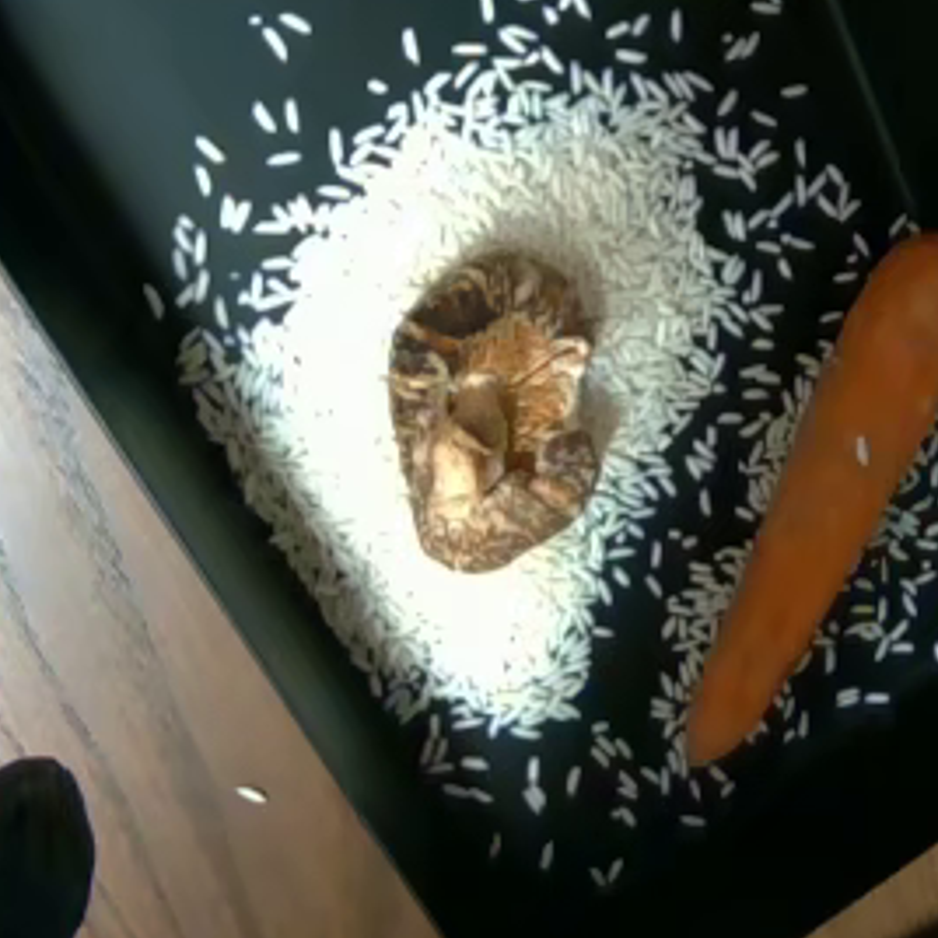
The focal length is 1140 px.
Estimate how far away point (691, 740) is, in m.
0.27
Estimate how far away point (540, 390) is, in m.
0.23
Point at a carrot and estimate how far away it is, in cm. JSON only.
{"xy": [894, 362], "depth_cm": 25.2}
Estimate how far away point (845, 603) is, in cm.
28.9
